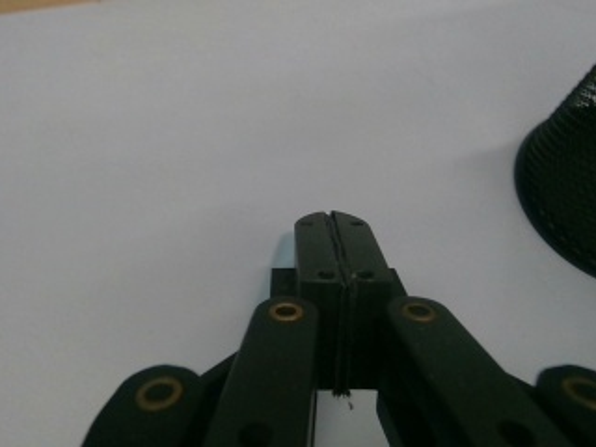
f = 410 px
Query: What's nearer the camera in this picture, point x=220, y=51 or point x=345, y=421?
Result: point x=345, y=421
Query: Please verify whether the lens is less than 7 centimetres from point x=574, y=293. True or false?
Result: false
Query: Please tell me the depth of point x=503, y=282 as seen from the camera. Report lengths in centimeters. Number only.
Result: 14.6
